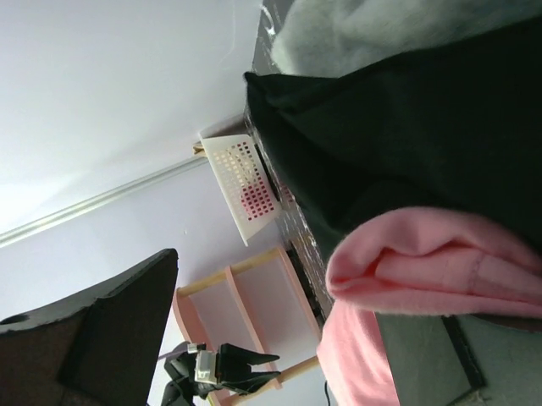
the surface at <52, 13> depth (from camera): 8.3 inches
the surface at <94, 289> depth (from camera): 3.6 inches
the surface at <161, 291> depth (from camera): 5.0 inches
